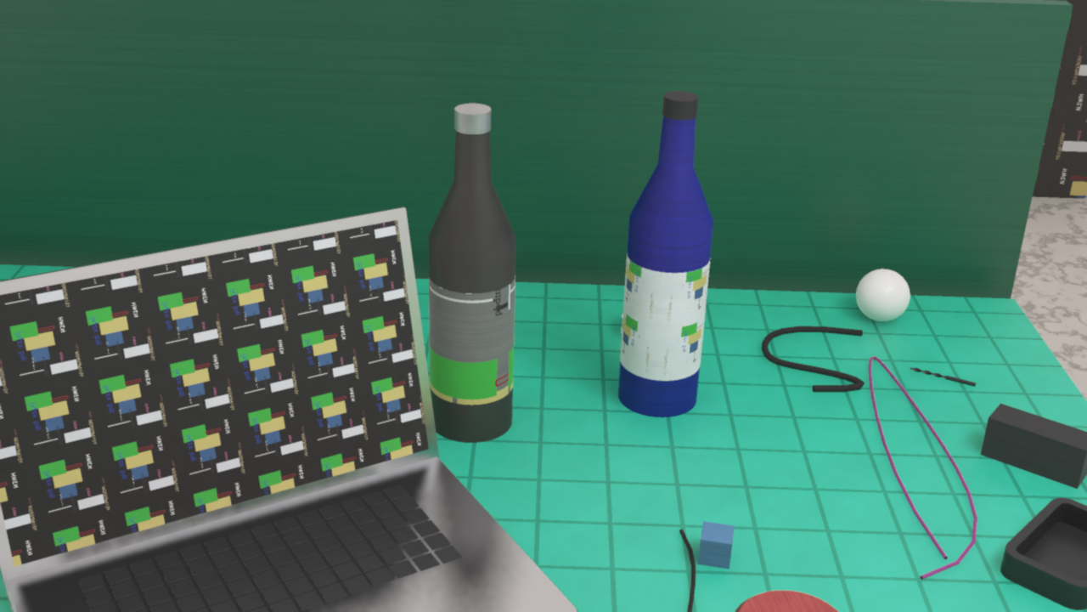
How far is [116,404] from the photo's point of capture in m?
0.97

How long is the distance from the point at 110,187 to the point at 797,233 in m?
0.79

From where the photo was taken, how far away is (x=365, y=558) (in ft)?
3.24

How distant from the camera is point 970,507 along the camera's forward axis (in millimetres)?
1095

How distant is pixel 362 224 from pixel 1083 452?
64.6 cm

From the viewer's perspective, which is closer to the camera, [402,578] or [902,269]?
[402,578]

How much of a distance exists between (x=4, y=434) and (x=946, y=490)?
767 millimetres

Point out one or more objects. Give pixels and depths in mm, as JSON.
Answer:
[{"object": "tray", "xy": [1051, 554], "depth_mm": 1033}]

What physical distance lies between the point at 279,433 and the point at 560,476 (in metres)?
0.24

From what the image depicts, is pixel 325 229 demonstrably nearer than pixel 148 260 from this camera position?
No

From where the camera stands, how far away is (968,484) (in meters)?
1.12

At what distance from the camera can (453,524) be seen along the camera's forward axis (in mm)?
1031

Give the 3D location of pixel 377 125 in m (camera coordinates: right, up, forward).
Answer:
(-0.185, 0.201, 1.431)

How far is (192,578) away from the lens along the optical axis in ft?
3.15

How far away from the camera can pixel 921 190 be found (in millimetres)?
1454

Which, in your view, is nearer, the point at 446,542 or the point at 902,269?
the point at 446,542

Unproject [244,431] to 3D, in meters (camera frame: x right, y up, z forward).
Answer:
(-0.239, -0.100, 1.028)

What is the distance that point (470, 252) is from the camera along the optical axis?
107.9 centimetres
